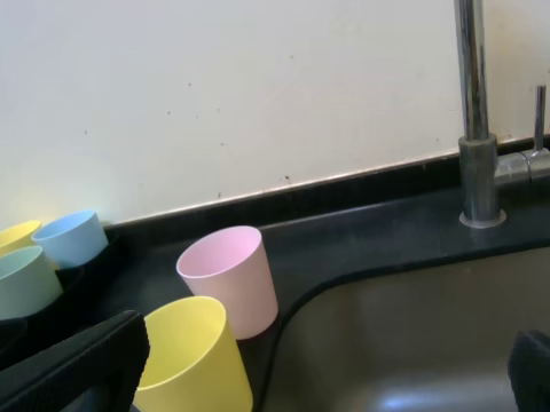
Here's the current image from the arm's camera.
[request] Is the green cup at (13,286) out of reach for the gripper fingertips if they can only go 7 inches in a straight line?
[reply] yes
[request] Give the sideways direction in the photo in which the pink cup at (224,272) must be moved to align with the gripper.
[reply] right
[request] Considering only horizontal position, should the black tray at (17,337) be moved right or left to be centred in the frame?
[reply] right
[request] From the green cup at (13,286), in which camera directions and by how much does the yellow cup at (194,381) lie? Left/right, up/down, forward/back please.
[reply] right 9.8 inches / down 0.7 inches / back 6.7 inches
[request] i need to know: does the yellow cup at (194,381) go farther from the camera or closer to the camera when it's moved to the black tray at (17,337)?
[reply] farther
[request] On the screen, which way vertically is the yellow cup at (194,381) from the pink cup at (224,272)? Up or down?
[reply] down
